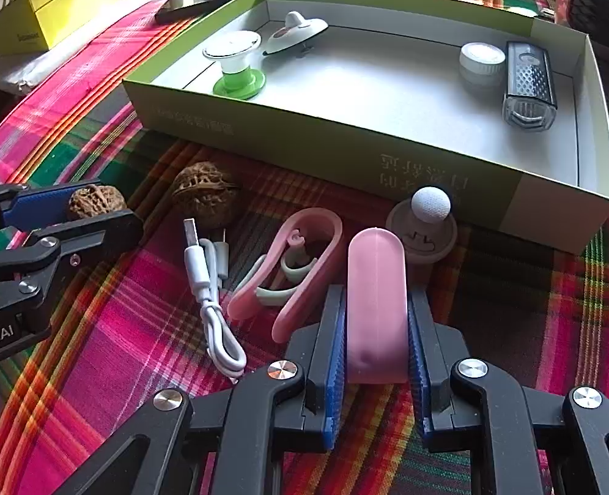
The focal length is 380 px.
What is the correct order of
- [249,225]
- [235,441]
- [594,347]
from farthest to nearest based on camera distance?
[249,225] → [594,347] → [235,441]

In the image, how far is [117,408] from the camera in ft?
0.403

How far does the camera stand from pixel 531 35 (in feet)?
0.574

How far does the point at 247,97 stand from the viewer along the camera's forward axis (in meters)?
0.204

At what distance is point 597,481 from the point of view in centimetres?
4.0

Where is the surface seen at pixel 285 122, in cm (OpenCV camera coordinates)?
(-0.8, -4.9, 14.3)

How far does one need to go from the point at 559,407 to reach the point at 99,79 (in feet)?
1.183

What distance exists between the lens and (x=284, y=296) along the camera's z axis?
0.122 metres

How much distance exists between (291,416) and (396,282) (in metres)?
0.053

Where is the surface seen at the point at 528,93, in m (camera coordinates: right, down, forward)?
(0.105, -0.072, 0.144)

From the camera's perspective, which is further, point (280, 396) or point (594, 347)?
point (594, 347)

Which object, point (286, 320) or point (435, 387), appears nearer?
point (435, 387)

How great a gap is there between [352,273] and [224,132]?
9.8 centimetres

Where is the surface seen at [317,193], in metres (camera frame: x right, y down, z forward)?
(0.005, -0.023, 0.162)

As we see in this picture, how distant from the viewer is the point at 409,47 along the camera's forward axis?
0.214 meters

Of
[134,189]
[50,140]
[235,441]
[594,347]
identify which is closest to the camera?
[235,441]

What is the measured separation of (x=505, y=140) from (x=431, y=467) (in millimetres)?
150

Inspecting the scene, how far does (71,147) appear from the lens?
22.0cm

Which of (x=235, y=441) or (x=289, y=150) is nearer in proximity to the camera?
(x=235, y=441)

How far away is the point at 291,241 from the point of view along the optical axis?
0.131 m

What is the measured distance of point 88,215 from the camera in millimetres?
145

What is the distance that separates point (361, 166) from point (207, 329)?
8.4 cm

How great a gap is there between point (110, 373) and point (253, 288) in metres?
0.072
